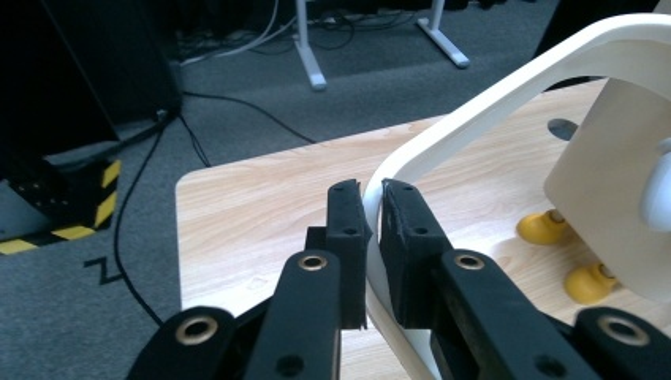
Estimate the true distance between the spot at (x=625, y=143) and the spot at (x=38, y=149). Give it in millimeters. Answer: That's roughly 1480 mm.
What's the distance from my viewpoint to the spot at (x=127, y=206) (millimeters)? Answer: Approximately 1167 mm.
Depth to the spot at (x=608, y=173), please. Give it in millimeters. Answer: 269 mm, roughly.
Between the spot at (x=68, y=233) and the spot at (x=54, y=344), how far is it (millimeters)? Answer: My estimate is 349 mm.
distance camera the spot at (x=54, y=344)
Give it in millimeters. Answer: It's roughly 890 mm from the lens.
How far does the camera sit from the spot at (x=68, y=233) (millimeters)? Answer: 1085 mm.
